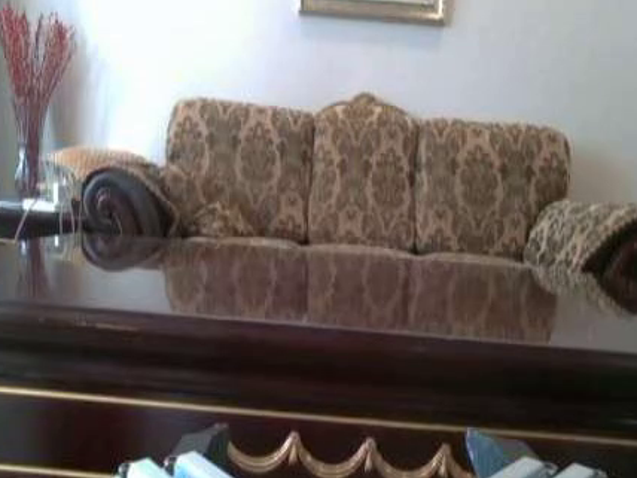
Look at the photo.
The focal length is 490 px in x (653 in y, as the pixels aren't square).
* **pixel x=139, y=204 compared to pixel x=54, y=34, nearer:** pixel x=139, y=204
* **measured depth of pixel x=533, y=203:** 2.39 metres
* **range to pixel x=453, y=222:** 2.39 metres
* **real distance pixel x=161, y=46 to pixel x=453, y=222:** 1.78 metres
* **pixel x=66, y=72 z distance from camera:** 2.84 metres
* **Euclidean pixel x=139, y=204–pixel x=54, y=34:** 1.39 metres
